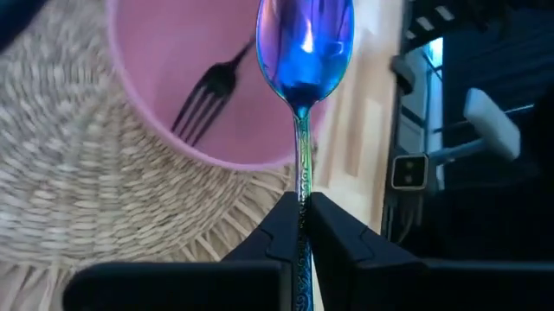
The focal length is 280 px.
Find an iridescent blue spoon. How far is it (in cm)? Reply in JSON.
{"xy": [305, 43], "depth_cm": 10.4}
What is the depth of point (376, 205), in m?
0.354
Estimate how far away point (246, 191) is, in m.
0.252
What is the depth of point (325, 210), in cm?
8.7
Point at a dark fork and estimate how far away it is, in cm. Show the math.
Location: (203, 97)
Endpoints: (201, 78), (229, 97)
Apparent span = sqrt((229 - 201)^2 + (97 - 78)^2) = 34 px
Physical span: about 2.8 cm
Depth = focal length * physical span / apparent span = 280 * 2.8 / 34 = 23.1 cm
